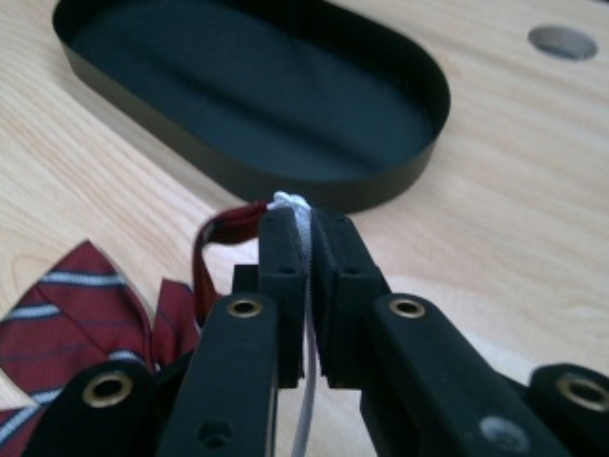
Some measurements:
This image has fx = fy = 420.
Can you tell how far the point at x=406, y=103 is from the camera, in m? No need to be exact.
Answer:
Depth: 0.28 m.
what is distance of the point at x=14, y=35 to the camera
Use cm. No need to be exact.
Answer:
Maybe 31 cm.
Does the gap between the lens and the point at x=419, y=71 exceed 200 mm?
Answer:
Yep.
